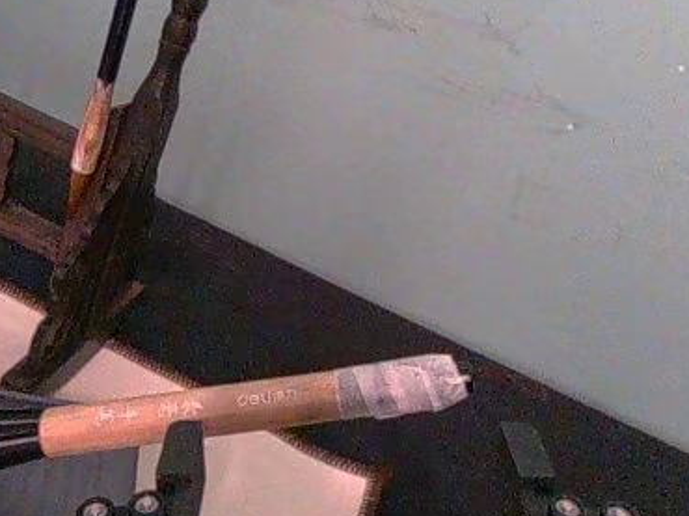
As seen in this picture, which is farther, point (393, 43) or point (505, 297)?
point (505, 297)

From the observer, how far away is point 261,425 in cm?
19.6

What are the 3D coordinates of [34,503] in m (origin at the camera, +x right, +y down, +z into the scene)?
(-0.091, 0.072, 0.215)

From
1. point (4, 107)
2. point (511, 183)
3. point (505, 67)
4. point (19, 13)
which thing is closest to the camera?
point (4, 107)

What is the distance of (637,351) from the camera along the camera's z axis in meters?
0.456

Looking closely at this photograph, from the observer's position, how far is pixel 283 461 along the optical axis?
1.074 ft

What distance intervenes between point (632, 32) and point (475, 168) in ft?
0.364

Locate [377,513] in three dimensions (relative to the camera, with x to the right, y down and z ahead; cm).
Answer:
(1.4, 11.1, 32.9)

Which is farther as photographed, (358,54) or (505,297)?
(505,297)

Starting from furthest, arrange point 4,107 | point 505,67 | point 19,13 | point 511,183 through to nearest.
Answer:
point 19,13 → point 511,183 → point 505,67 → point 4,107

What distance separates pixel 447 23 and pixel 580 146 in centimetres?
10.1

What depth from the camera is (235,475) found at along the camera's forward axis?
311 millimetres

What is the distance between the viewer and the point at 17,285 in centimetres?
35.0

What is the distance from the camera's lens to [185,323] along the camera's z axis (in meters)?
0.388

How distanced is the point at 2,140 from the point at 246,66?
7.14 inches

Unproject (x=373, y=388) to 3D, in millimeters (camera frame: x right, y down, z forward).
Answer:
(7, 34, 193)

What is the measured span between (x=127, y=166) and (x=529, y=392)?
288 mm

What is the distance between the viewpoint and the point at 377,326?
0.454 metres

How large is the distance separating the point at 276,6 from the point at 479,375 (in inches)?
9.87

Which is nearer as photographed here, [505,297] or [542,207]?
[542,207]

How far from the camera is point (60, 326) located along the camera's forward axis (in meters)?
0.288

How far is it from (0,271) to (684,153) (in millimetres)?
362

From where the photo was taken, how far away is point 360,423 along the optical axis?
1.229 feet
